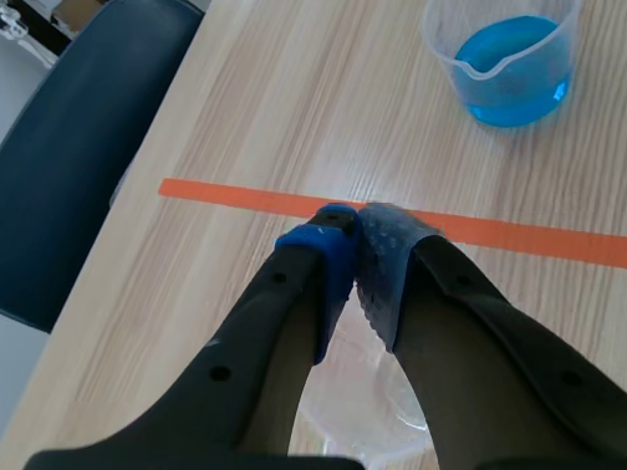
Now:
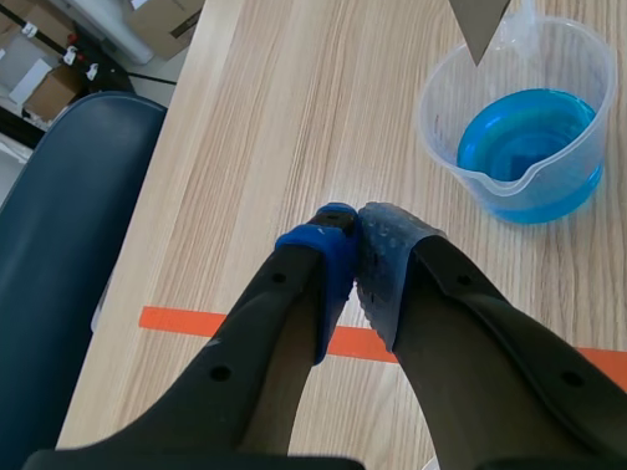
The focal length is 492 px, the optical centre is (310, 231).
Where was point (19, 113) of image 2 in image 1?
[48, 18]
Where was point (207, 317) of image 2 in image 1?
[220, 188]
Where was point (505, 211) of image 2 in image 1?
[482, 109]
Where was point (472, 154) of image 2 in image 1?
hidden
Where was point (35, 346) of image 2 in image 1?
[61, 206]
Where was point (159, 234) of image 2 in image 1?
[185, 119]
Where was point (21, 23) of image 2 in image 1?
out of view
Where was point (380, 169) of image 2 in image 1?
[388, 78]
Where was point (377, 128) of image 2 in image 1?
[391, 44]
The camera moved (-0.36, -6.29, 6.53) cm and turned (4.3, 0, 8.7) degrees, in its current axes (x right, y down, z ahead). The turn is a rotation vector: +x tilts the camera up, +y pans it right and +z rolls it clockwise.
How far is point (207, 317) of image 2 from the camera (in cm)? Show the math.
Match in image 1: (220, 188)
Lens distortion: small
With the camera's turn undone = (220, 188) rotated by (-4.3, 0, -8.7) degrees = (218, 239)
Disparity in y = 239 - 317 = -78 px
Pixels from centre = 239 - 231 = 8 px
Depth = (focal length * move down - pixels from centre * move ahead) / disparity = (492 * (-6.29) - 8 * 6.53) / (-78) = (-3094.68 - 52.24) / (-78) = -3146.92 / (-78) = 40.3 cm
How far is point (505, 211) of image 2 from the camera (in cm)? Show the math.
Match in image 1: (482, 109)
Lens distortion: small
With the camera's turn undone = (482, 109) rotated by (-4.3, 0, -8.7) degrees = (462, 123)
Disparity in y = 123 - 211 = -88 px
Pixels from centre = 123 - 231 = -108 px
Depth = (focal length * move down - pixels from centre * move ahead) / disparity = (492 * (-6.29) - (-108) * 6.53) / (-88) = (-3094.68 - (-705.24)) / (-88) = -2389.44 / (-88) = 27.2 cm
